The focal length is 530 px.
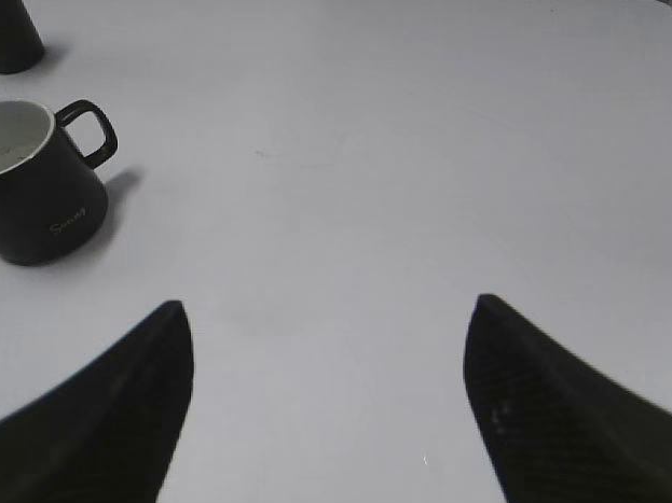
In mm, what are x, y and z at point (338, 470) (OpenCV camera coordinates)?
(1, 124, 307)

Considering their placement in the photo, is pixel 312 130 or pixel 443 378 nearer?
pixel 443 378

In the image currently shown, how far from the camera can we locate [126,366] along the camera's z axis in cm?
9.0

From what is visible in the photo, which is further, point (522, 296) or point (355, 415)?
point (522, 296)

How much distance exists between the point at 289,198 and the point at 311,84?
0.492 ft

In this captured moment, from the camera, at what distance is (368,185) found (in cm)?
43.3

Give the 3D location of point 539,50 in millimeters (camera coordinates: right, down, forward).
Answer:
(208, -206, 536)

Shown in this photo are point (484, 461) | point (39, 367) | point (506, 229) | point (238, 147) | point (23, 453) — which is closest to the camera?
point (23, 453)

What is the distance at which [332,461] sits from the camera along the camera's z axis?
1.015 feet

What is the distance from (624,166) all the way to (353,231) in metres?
0.233

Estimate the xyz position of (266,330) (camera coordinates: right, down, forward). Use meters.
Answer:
(-0.046, 0.053, 0.358)

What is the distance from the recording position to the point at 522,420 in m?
0.094

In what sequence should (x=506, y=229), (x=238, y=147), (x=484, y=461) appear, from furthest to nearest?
(x=238, y=147), (x=506, y=229), (x=484, y=461)

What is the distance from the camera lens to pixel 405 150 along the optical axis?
1.497 ft

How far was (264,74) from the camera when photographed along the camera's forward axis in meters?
0.525

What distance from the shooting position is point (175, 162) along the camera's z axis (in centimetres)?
45.5

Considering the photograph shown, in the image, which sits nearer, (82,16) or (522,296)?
(522,296)

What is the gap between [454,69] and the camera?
0.522m

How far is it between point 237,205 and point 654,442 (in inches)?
14.96

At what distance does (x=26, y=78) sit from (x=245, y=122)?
240 mm

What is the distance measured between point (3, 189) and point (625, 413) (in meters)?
0.357

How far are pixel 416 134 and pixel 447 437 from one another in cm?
26.3

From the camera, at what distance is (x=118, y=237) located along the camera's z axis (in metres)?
0.408
